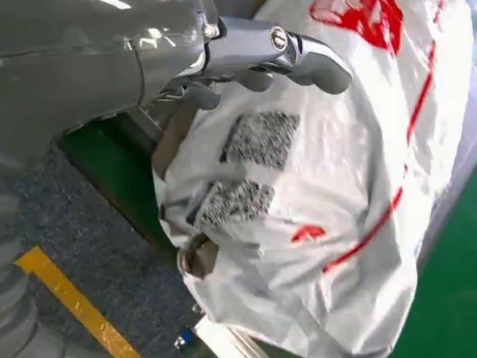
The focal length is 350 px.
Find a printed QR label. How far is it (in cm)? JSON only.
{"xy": [263, 131], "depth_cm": 18.7}
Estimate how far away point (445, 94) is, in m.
0.244
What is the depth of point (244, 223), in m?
0.172
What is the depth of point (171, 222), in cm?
19.0
